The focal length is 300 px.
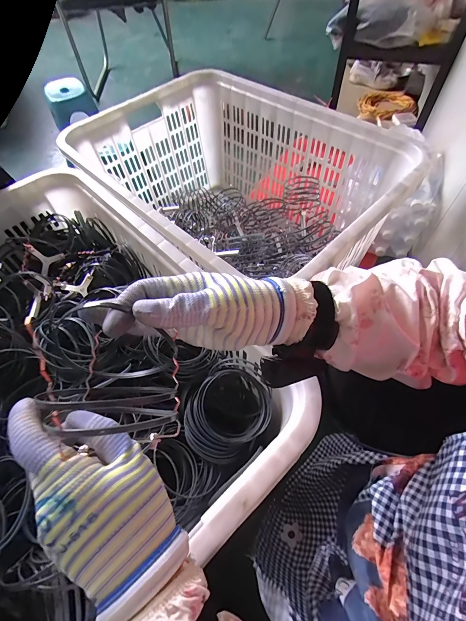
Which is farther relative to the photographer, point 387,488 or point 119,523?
point 387,488

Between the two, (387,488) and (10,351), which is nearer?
(387,488)

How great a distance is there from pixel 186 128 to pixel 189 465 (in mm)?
1045

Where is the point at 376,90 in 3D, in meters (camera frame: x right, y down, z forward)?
(0.738, -1.135, 1.551)

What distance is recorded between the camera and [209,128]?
3.527ft

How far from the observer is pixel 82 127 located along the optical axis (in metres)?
0.814

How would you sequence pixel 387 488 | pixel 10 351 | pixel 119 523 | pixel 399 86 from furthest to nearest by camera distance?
pixel 399 86 → pixel 10 351 → pixel 387 488 → pixel 119 523

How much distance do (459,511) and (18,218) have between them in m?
0.908

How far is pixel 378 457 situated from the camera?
419 mm

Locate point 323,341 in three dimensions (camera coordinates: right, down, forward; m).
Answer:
(0.088, 0.030, 0.291)

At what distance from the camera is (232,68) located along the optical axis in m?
1.923

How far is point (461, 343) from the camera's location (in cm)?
28.3

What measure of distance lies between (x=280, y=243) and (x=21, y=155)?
1646mm

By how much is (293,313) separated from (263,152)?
92.0 centimetres

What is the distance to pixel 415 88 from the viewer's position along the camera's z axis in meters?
1.427

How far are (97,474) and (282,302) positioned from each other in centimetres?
18.9

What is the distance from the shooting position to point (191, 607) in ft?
0.617

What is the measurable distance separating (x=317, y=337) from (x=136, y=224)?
45.8 centimetres

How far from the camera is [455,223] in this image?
875 millimetres

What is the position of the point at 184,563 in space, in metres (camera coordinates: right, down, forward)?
(-0.033, 0.173, 0.205)

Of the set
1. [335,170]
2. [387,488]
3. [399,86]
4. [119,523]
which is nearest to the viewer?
[119,523]

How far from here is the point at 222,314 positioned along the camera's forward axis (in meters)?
0.231

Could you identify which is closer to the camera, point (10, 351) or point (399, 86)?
point (10, 351)
